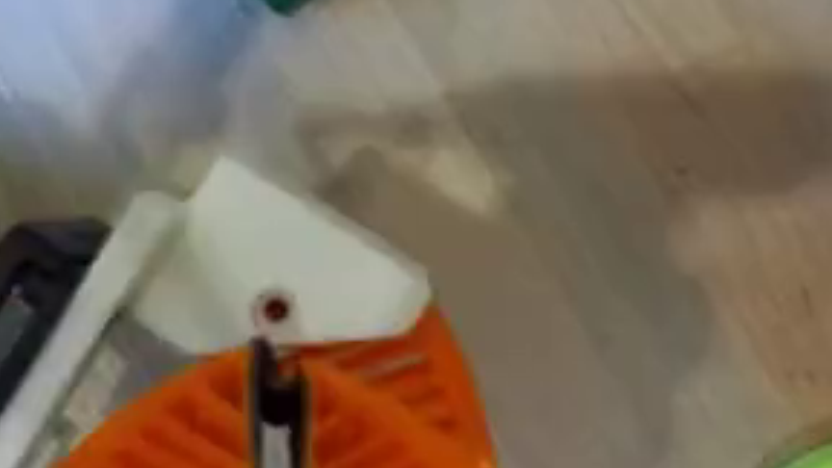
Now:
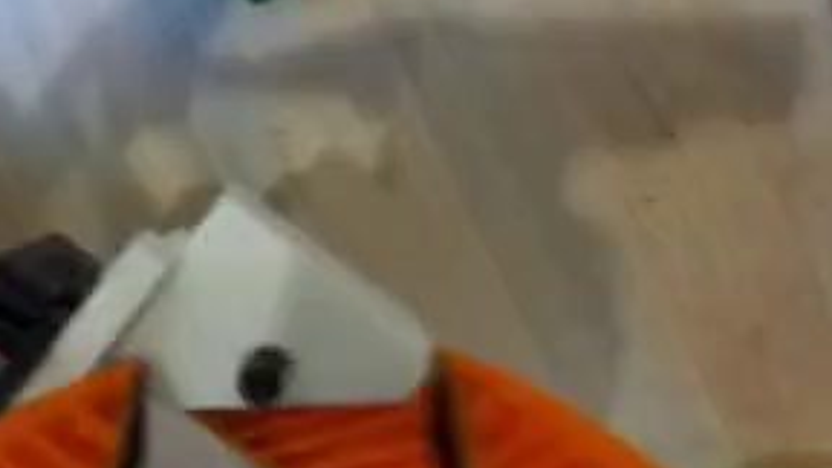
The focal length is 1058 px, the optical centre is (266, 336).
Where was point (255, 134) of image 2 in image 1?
[293, 139]
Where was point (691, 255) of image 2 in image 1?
[727, 223]
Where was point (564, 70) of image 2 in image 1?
[584, 53]
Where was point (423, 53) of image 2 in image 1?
[446, 49]
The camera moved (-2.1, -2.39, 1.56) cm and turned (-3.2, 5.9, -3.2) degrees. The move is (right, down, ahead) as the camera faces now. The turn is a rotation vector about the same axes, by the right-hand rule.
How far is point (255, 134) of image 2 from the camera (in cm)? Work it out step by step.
Match in image 1: (293, 139)
Lens distortion: small
Without the rotation = (293, 139) rotated by (3.2, -5.9, 3.2) degrees = (196, 75)
Shift in x = 196 - 255 = -59 px
Pixels from centre = 196 - 266 = -70 px
Depth = (focal length × move right - pixels from centre × move ahead) / shift = (1058 × (-2.1) - (-70) × 1.56) / (-59) = (-2221.8 - (-109.2)) / (-59) = -2112.6 / (-59) = 35.8 cm
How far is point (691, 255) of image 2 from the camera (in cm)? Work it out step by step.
Match in image 1: (727, 223)
Lens distortion: small
Without the rotation = (727, 223) rotated by (3.2, -5.9, 3.2) degrees = (612, 191)
Shift in x = 612 - 691 = -79 px
Pixels from centre = 612 - 266 = 346 px
Depth = (focal length × move right - pixels from centre × move ahead) / shift = (1058 × (-2.1) - 346 × 1.56) / (-79) = (-2221.8 - 539.76) / (-79) = -2761.56 / (-79) = 35.0 cm
